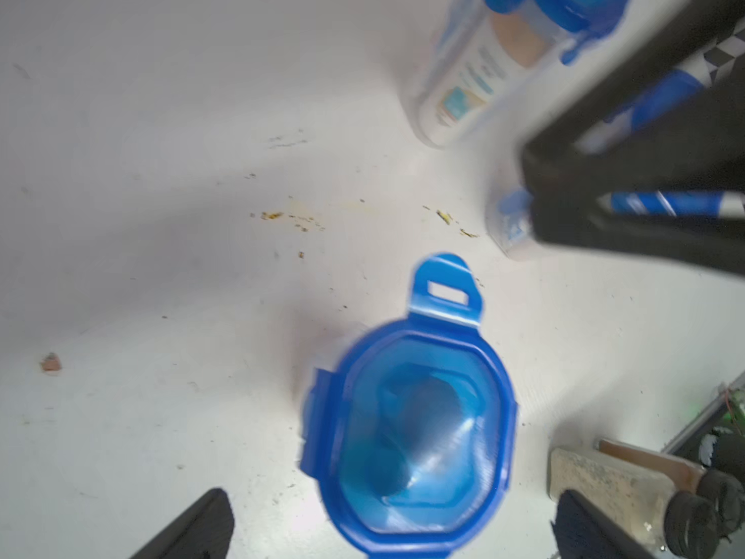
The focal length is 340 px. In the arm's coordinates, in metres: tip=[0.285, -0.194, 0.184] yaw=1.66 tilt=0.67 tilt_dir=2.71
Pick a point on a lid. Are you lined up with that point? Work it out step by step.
Lid: at (434, 491)
Where the gripper would land, going straight down: (347, 463)
Error right in the picture ≈ 0.032 m
Error up in the picture ≈ -0.012 m
Picture right, in the arm's axes = (cos(yaw), sin(yaw)) = (cos(1.66), sin(1.66)) = (-0.089, 0.996)
Picture up, in the arm's axes = (-sin(yaw), cos(yaw)) = (-0.996, -0.089)
Move = error right · picture right + error up · picture up = 0.032 · (-0.089, 0.996) + (-0.012) · (-0.996, -0.089) = (0.009, 0.033) m
New position = tip + move = (0.285, -0.194) + (0.009, 0.033) = (0.294, -0.161) m
Length of the move = √(0.009² + 0.033²) = 0.034 m
Lined up (within 0.02 m)? 0.034 ≥ 0.02, so no
